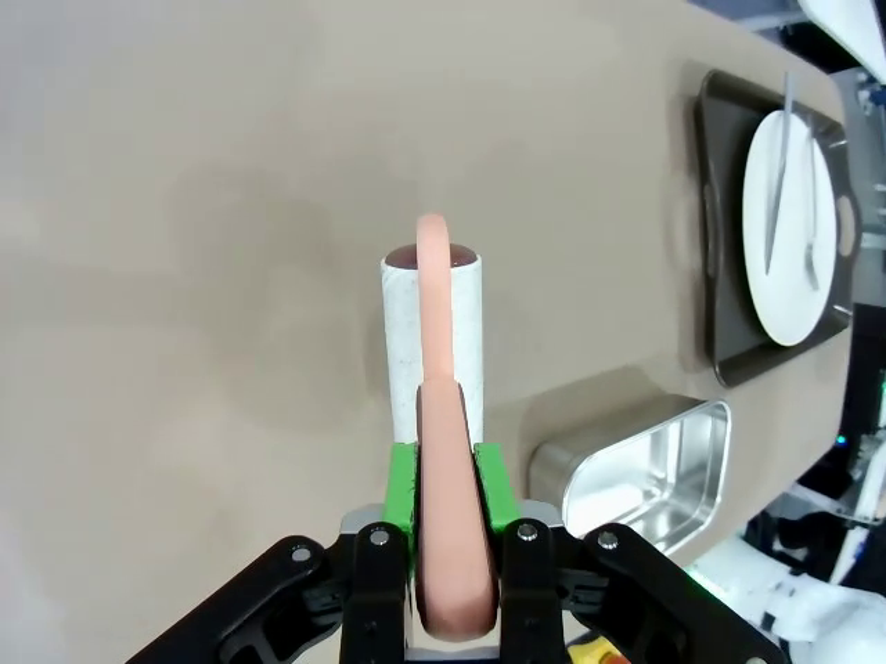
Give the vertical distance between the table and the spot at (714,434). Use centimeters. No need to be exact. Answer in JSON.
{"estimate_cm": 5}

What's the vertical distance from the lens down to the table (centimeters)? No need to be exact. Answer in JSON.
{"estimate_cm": 27}

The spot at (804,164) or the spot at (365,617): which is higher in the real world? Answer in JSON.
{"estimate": "spot at (365,617)"}

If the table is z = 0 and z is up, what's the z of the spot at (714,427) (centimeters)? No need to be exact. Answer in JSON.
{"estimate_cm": 5}

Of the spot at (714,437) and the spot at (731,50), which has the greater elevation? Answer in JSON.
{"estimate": "spot at (714,437)"}

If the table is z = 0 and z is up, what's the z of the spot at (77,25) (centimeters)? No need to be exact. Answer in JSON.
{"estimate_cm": 0}

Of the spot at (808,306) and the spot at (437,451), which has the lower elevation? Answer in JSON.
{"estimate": "spot at (808,306)"}

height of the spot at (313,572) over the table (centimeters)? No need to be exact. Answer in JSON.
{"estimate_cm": 18}

